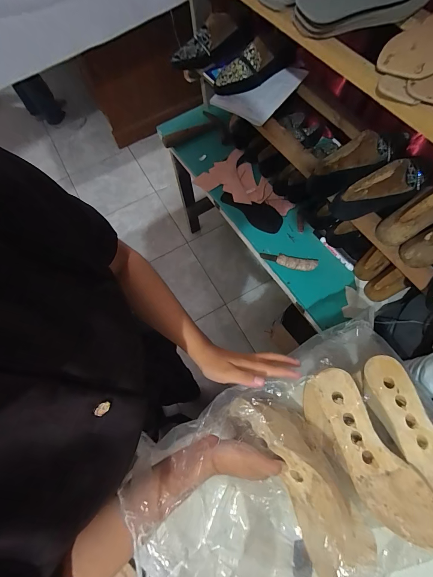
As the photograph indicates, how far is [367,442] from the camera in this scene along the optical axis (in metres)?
0.41

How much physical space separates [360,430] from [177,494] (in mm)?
262

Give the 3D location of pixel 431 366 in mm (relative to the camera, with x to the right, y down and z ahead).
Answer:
(393, 143, 536)

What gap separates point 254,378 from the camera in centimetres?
40.4

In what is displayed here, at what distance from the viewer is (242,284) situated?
4.737 feet

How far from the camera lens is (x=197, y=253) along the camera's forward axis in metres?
1.52

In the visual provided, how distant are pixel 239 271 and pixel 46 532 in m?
1.29

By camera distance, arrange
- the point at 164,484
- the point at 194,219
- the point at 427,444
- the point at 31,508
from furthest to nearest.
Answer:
the point at 194,219, the point at 427,444, the point at 164,484, the point at 31,508

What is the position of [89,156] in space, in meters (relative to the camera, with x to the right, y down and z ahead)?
(-0.764, -0.796, 1.765)

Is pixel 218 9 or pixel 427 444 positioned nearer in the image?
pixel 427 444

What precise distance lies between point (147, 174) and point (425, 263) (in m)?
1.55

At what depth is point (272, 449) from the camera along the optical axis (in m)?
0.41

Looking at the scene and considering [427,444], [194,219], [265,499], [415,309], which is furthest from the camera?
[194,219]

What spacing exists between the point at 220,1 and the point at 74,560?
3.449ft

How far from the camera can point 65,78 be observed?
169.6cm

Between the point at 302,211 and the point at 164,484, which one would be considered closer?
the point at 164,484

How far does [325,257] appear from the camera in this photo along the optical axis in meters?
0.78

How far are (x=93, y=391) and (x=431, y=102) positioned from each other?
0.50 meters

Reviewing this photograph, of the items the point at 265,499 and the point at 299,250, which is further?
the point at 299,250

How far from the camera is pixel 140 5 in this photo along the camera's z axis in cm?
89.3

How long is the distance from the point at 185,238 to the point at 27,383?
4.567 feet

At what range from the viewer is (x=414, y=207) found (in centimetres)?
51.2

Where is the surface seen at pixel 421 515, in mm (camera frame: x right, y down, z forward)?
(254, 281, 362)
